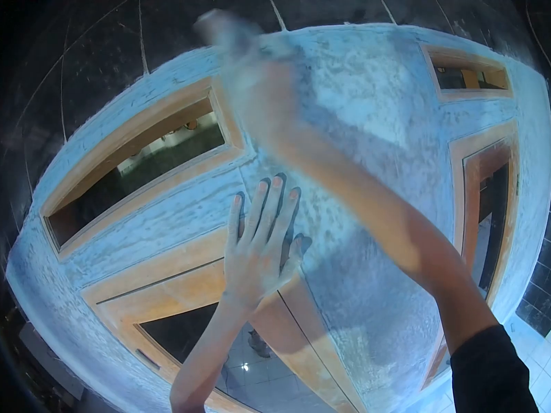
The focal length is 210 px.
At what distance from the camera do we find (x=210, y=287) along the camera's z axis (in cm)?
30.7

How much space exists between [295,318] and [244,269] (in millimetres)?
162

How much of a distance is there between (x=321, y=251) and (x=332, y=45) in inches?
12.11

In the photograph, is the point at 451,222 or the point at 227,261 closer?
the point at 227,261

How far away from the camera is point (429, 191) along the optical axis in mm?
298

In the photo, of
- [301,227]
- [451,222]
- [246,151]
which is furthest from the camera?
[451,222]

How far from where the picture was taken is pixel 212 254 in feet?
0.959

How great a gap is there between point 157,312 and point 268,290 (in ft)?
0.766

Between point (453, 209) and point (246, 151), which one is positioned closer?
point (246, 151)

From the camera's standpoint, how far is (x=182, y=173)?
0.851 ft

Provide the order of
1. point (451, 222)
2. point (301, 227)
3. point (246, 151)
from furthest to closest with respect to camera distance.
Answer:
point (451, 222) > point (301, 227) > point (246, 151)

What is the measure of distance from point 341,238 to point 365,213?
11.2 cm

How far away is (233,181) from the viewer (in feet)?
0.875

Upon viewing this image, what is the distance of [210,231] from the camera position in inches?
11.10

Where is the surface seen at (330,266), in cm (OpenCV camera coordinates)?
(8.5, 9.4, 31.7)

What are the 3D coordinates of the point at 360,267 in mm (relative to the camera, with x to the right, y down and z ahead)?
(140, 103, 325)

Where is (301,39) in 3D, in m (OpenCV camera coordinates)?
(0.027, -0.228, 0.221)

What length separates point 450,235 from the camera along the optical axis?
0.337 meters

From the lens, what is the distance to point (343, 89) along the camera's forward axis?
0.801ft

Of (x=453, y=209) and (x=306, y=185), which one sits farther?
(x=453, y=209)

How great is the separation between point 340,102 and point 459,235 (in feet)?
1.320

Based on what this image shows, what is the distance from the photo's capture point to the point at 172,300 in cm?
30.6

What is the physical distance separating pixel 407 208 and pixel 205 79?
0.285 m
